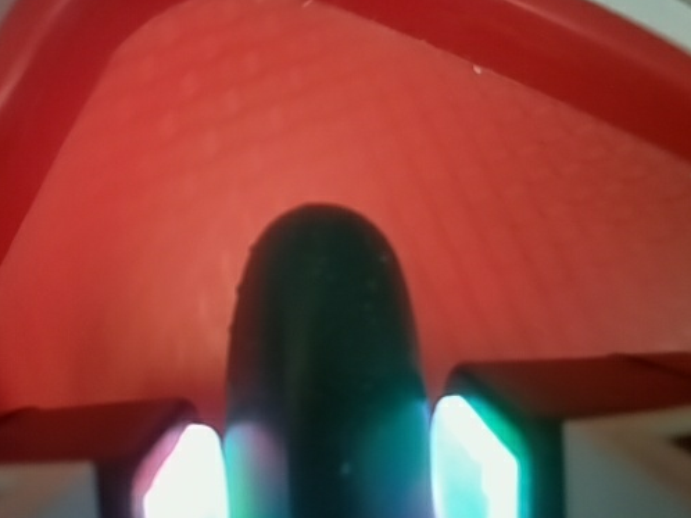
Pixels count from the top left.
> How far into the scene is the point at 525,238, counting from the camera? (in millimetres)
The distance between the lens and the point at 525,238 is 111 millimetres.
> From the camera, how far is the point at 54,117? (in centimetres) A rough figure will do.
From the lens, the point at 54,117 is about 10 centimetres away.
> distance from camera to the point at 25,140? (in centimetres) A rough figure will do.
From where the picture was taken, the point at 25,140 is about 10 centimetres away.
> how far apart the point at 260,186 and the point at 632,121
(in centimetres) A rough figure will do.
Taking depth into account, the point at 260,186 and the point at 632,121 are 10 centimetres apart.
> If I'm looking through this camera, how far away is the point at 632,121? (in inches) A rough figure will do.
The z-distance from the camera to the point at 632,121 is 5 inches.
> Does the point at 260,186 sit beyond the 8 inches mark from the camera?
no
